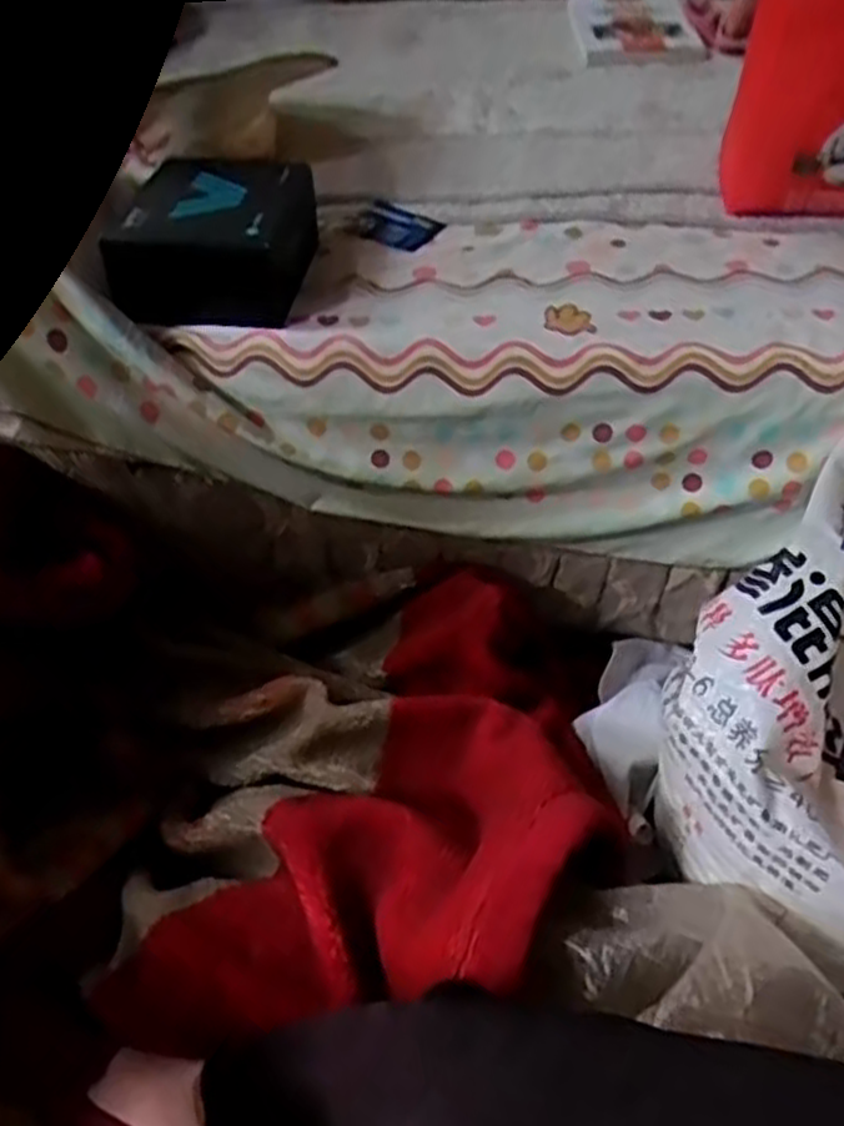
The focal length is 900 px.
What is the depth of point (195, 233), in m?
0.808
